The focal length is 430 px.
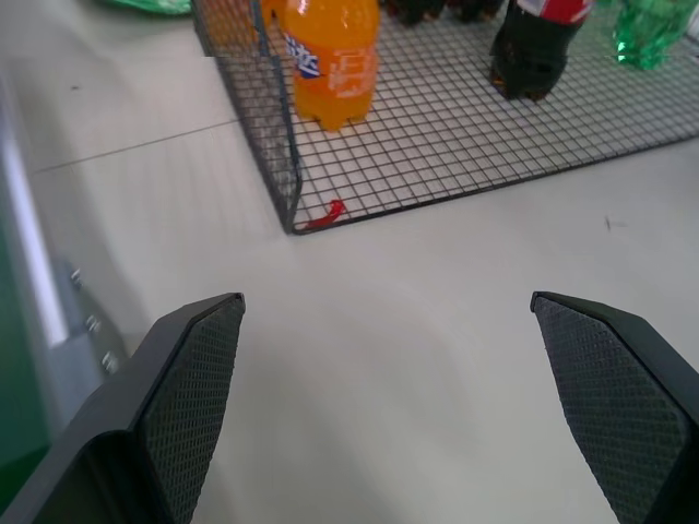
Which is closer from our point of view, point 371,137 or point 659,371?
point 659,371

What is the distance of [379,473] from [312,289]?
10.1 cm

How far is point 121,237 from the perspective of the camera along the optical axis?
9.79 inches

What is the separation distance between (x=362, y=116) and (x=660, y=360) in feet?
0.94

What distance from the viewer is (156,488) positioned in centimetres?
6.2

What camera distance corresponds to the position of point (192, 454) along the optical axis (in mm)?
73

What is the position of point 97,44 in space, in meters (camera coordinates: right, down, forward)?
(-0.214, -0.188, 0.357)

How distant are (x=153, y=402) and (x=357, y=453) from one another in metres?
0.15

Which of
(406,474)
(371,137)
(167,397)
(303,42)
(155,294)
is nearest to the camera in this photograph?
(167,397)

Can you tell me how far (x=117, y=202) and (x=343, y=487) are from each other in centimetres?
21.2

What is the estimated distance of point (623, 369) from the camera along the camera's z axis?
2.81 inches

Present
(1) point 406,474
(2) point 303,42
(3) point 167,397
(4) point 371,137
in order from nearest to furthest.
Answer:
(3) point 167,397
(1) point 406,474
(2) point 303,42
(4) point 371,137

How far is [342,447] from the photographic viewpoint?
195 millimetres

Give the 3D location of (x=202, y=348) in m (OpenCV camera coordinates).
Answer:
(-0.027, 0.016, 0.080)

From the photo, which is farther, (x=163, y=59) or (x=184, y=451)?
(x=163, y=59)

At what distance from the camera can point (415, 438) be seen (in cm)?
20.1

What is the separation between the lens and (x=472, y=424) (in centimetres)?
20.6

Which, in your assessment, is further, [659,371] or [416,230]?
[416,230]

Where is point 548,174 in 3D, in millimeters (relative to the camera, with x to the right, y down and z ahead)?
(149, -68, 319)

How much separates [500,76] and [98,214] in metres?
0.33

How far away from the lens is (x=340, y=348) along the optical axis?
0.22 metres

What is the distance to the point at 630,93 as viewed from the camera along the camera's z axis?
1.309 ft

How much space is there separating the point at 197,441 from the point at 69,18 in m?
0.45
